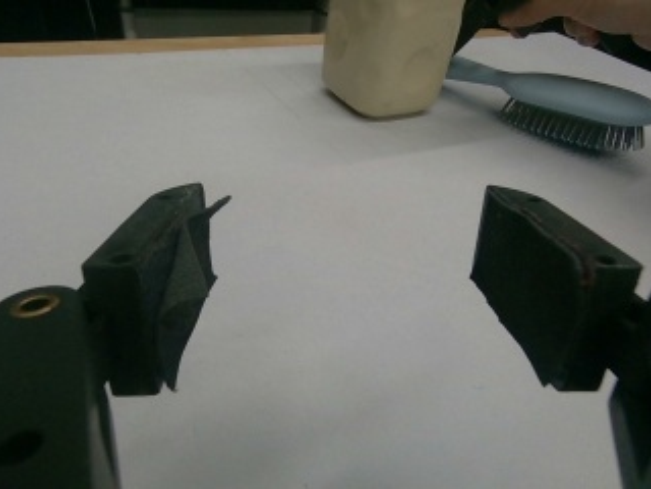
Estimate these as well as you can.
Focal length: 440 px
### Is the point at x=216, y=298 further away from the camera than the point at x=586, y=251?
yep

### Depth estimate for the point at x=615, y=469, please.
15.5 cm

### With the point at x=127, y=345 as zero, what's the depth of the point at x=472, y=371?
10.1 cm

### Work out how far the point at x=90, y=320 is from the camera's viewpoint.
7.4 cm

